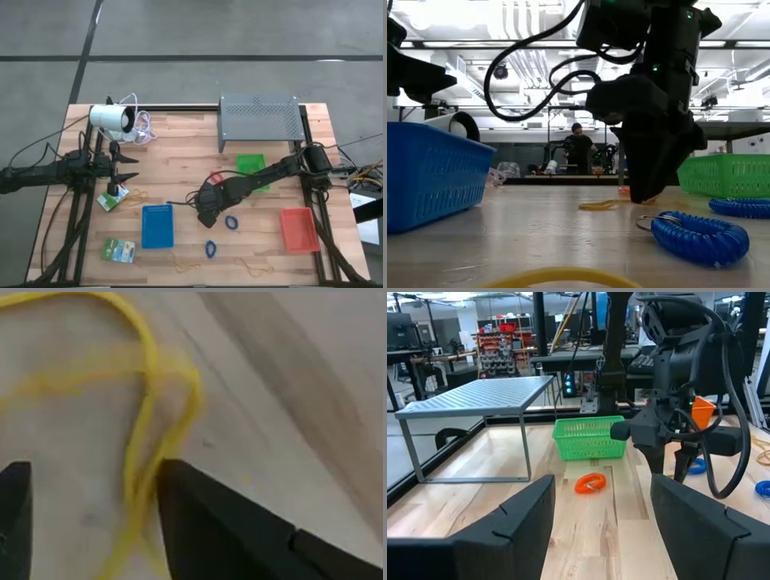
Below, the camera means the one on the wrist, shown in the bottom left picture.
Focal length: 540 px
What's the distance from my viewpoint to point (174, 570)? ~103 millimetres.
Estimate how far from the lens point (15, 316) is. ~103 millimetres.
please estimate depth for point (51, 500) ~113 millimetres.
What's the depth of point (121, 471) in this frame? ~114 millimetres.
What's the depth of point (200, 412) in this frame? ~114 millimetres.
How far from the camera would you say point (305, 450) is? ~122 millimetres.
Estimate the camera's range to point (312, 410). ~121 millimetres.
